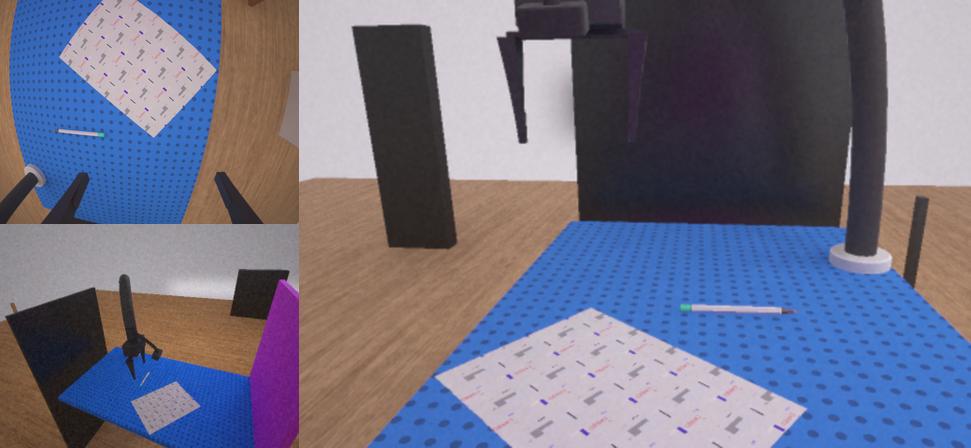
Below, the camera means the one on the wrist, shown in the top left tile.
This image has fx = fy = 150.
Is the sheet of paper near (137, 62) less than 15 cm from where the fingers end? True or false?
false
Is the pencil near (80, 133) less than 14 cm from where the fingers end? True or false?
false
